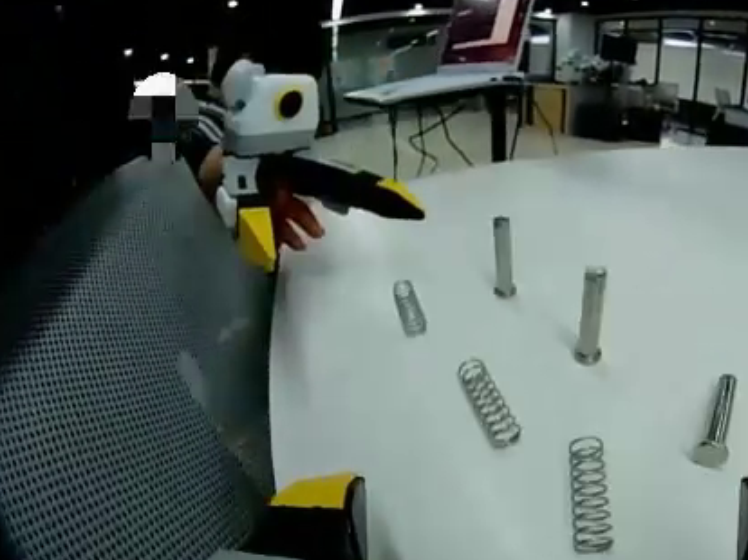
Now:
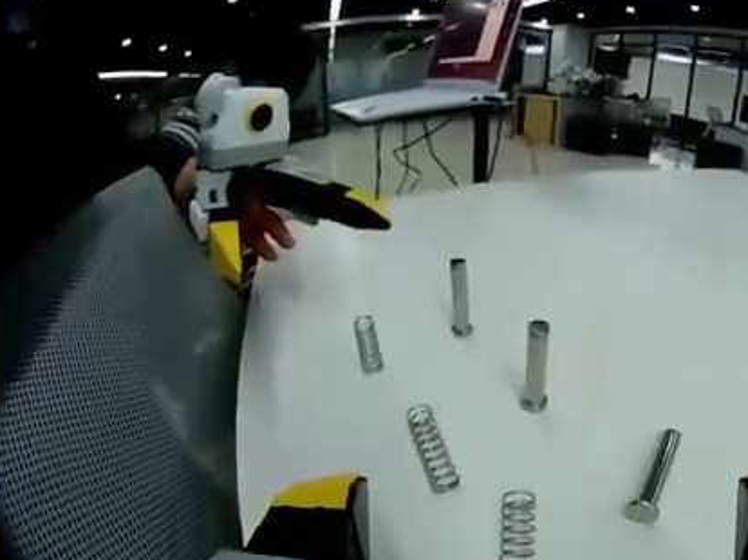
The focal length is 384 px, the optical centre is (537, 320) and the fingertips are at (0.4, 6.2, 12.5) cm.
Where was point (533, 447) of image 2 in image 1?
[593, 397]
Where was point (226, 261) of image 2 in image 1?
[257, 245]
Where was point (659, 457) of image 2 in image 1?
[719, 401]
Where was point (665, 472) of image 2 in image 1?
[728, 415]
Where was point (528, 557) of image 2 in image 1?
[602, 507]
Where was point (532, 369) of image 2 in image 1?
[586, 322]
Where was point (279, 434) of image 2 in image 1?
[315, 413]
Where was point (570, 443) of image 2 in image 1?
[629, 392]
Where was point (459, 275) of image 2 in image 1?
[503, 234]
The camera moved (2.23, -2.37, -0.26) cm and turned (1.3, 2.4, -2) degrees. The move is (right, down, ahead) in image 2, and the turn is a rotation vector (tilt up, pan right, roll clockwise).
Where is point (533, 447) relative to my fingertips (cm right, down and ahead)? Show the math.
Same point in image 1: (593, 397)
Lens distortion: small
With the camera's turn undone = (593, 397) rotated by (-1.3, -2.4, 2) degrees = (574, 407)
Parallax in x = 574 - 533 = 41 px
Pixels from centre = 574 - 537 = 37 px
Depth = (focal length · move right - pixels from centre · move ahead) / parallax = (384 · 2.23 - 37 · (-0.26)) / 41 = (856.32 - (-9.62)) / 41 = 865.94 / 41 = 21.1 cm
Right of the camera ≈ -0.2 cm
Down from the camera ≈ 7.3 cm
From the fingertips = (right, down, depth) - fingertips = (-0.2, 7.3, 21.1) - (0.4, 6.2, 12.5) = (-0.6, 1.1, 8.6) cm
Would the fingertips close on that exact spot? no
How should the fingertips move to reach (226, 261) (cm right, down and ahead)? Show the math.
Same point in image 1: (257, 245)
Lens distortion: too large to triangulate
Estimated depth ≈ 18.1 cm
Right of the camera ≈ -19.6 cm
Down from the camera ≈ -3.7 cm
From the fingertips = (right, down, depth) - fingertips = (-19.6, -3.7, 18.1) - (0.4, 6.2, 12.5) = (-20.0, -9.9, 5.6) cm
Would the fingertips close on that exact spot? no
